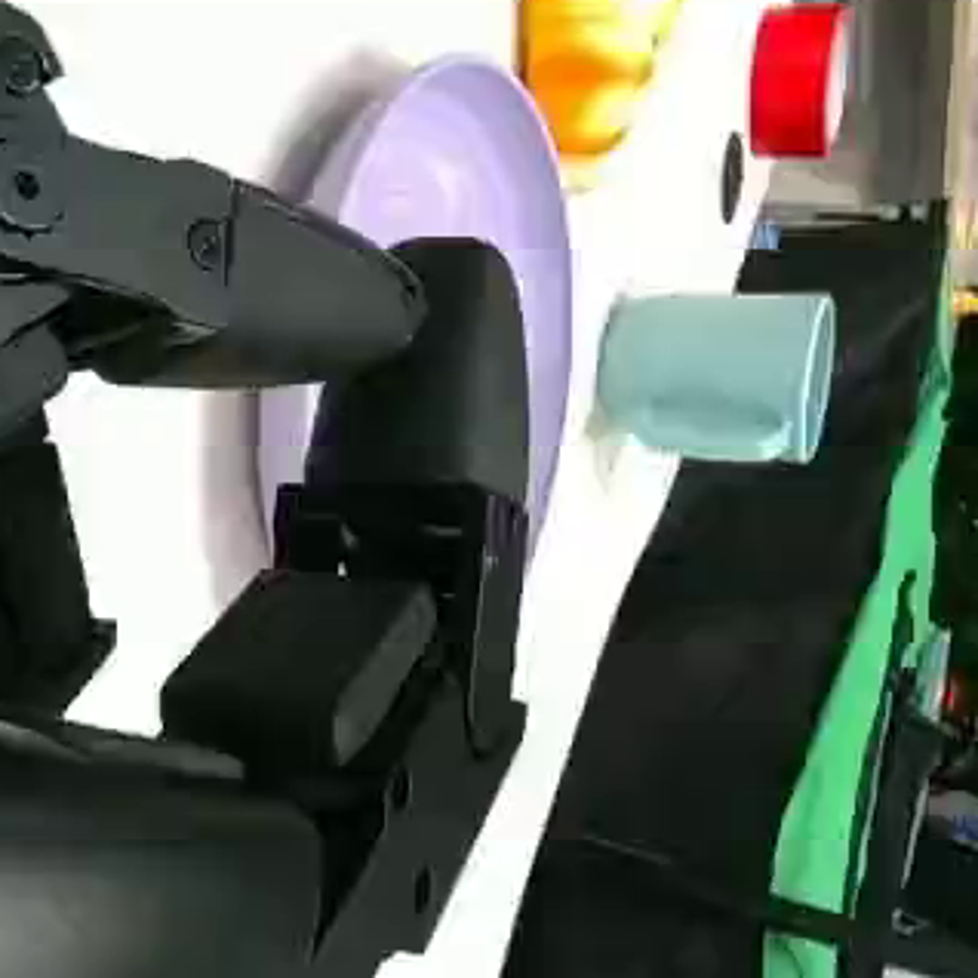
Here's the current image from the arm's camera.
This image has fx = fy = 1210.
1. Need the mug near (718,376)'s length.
11 centimetres
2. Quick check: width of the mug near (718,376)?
8 centimetres
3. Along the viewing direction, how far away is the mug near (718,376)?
54 centimetres
